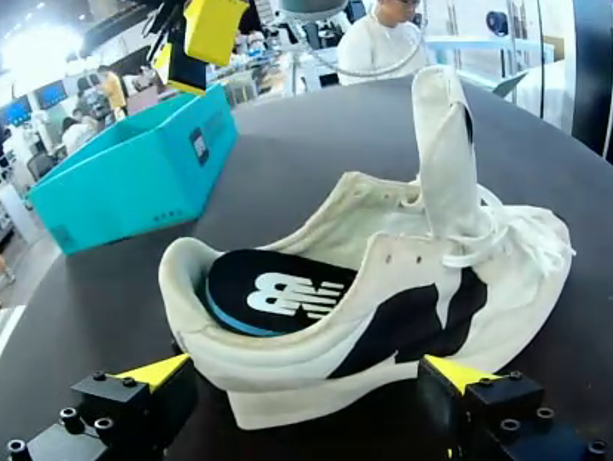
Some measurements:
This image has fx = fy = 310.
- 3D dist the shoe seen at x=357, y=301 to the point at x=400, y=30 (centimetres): 141.3
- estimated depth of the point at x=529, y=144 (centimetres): 39.6
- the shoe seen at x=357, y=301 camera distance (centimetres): 13.4
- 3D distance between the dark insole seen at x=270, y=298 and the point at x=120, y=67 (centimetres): 660.5
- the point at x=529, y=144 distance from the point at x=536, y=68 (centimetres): 192.0
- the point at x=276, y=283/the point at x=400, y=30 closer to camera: point at x=276, y=283
